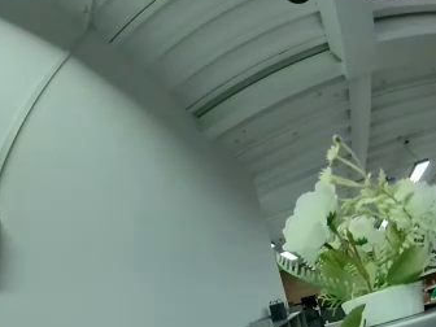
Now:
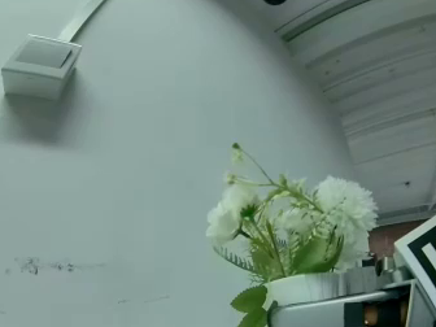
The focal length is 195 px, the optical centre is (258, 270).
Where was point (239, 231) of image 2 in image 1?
[324, 242]
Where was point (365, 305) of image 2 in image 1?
moved
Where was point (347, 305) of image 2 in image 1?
moved
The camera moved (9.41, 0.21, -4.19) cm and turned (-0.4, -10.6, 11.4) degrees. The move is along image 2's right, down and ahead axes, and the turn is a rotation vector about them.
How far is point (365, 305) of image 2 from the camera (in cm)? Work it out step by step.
Match in image 1: it moved, so can't triangulate
Estimated depth: about 13.5 cm
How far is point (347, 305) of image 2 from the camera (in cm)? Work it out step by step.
Match in image 1: it moved, so can't triangulate
Estimated depth: about 13.5 cm
